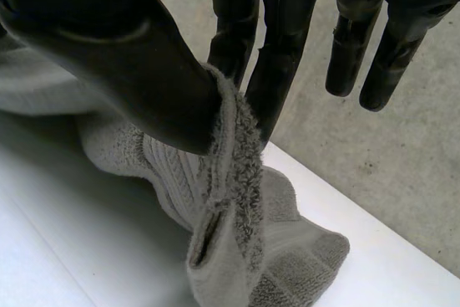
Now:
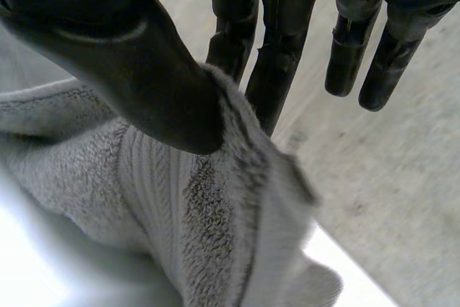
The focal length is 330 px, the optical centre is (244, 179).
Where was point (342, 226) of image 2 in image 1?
[357, 185]
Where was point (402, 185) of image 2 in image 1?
[408, 138]
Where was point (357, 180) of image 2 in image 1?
[365, 141]
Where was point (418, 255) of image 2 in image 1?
[431, 200]
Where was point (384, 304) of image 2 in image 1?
[405, 249]
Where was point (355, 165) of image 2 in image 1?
[361, 127]
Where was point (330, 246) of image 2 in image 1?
[348, 205]
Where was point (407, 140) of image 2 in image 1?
[407, 95]
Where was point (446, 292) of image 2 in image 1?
out of view
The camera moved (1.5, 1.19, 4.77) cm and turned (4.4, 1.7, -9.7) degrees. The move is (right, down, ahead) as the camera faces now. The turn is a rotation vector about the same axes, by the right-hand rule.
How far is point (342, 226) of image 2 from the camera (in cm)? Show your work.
Match in image 1: (357, 185)
Lens distortion: small
Without the rotation = (357, 185) rotated by (-4.4, -1.7, 9.7) degrees = (342, 228)
Shift in y = 228 - 226 = 2 px, too small to triangulate
Estimated depth ≈ 59.9 cm
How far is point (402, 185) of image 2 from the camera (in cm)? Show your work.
Match in image 1: (408, 138)
Lens distortion: small
Without the rotation = (408, 138) rotated by (-4.4, -1.7, 9.7) degrees = (398, 191)
Shift in y = 191 - 185 = 6 px, too small to triangulate
Estimated depth ≈ 55.2 cm
